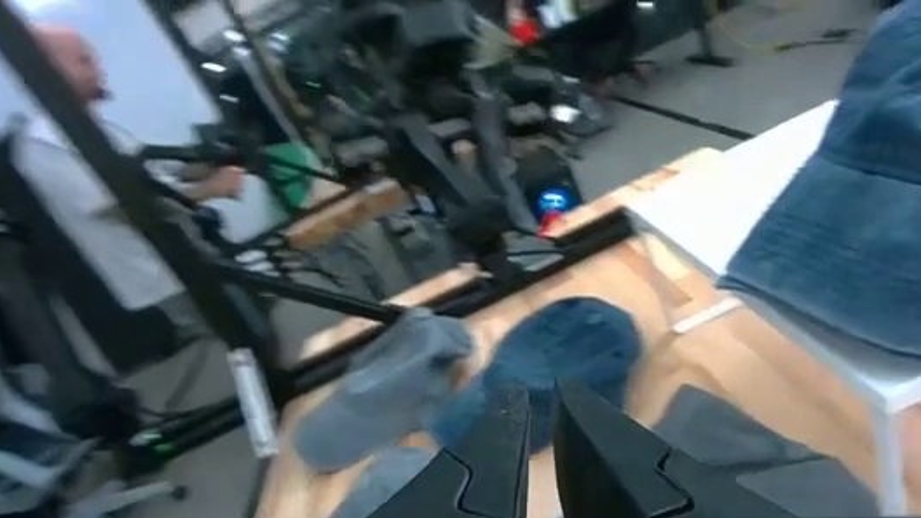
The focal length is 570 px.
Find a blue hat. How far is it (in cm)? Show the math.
Location: (574, 340)
Endpoints: (431, 434), (636, 329)
Size in pixels = √((636 - 431)² + (434 - 329)²) = 230 px
Actual size ≈ 22.6 cm
Depth = focal length × actual size / size in pixels = 570 × 22.6 / 230 = 56.0 cm
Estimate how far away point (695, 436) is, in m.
0.405
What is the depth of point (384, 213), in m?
1.852
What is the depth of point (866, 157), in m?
0.245
